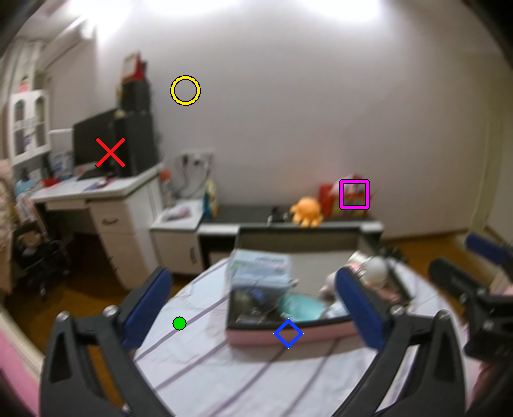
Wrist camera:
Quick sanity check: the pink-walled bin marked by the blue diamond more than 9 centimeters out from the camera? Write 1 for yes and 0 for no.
1
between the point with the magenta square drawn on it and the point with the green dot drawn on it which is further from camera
point with the magenta square drawn on it
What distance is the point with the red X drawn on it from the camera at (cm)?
106
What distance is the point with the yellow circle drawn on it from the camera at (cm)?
107
